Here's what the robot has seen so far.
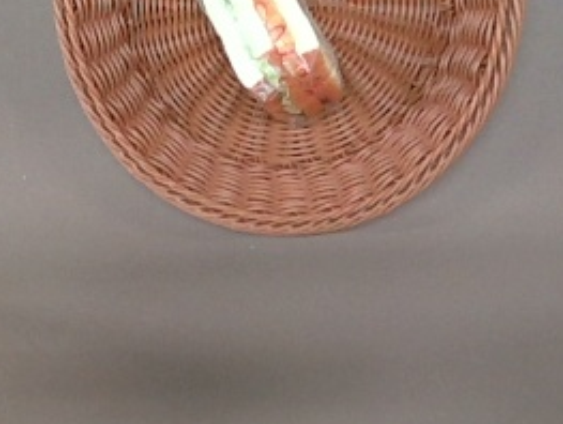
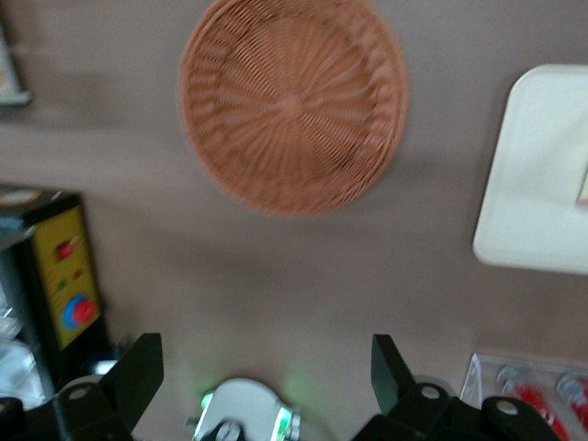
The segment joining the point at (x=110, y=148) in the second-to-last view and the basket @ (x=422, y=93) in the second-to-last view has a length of 22.8 cm.
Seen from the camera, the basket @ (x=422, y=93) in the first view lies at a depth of 58.1 cm.
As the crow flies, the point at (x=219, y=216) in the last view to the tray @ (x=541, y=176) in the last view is 47.2 cm.
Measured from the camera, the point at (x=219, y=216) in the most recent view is 58.7 cm away.
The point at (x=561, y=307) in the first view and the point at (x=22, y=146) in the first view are 42.0 cm apart.
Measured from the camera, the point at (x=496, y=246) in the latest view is 51.8 cm away.
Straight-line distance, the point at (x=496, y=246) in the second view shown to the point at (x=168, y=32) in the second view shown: 55.9 cm.
